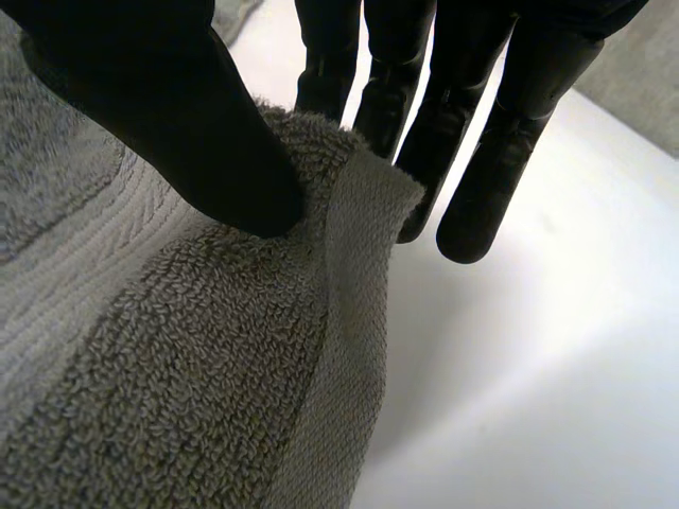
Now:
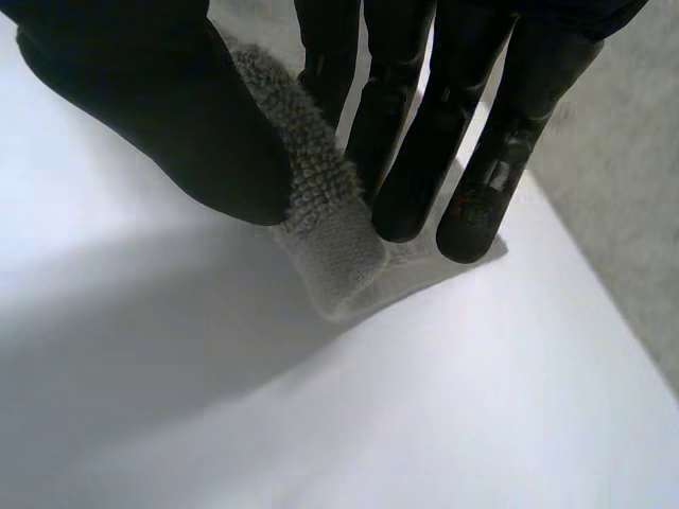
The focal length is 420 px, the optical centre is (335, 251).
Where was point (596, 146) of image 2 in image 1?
out of view
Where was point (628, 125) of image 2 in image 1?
out of view
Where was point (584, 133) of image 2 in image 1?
out of view
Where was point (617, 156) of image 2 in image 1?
out of view
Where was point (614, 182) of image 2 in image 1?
out of view
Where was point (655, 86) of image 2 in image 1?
out of view
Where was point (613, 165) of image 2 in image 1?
out of view
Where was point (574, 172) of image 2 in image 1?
out of view
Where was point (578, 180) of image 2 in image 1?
out of view
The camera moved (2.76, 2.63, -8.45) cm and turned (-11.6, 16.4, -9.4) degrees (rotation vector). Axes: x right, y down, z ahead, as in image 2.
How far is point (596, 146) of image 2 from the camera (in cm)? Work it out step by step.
In image 1: out of view, so can't triangulate
Depth by eye ≈ 53.7 cm
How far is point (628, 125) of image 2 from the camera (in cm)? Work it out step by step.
In image 1: out of view, so can't triangulate
Depth by eye ≈ 50.8 cm
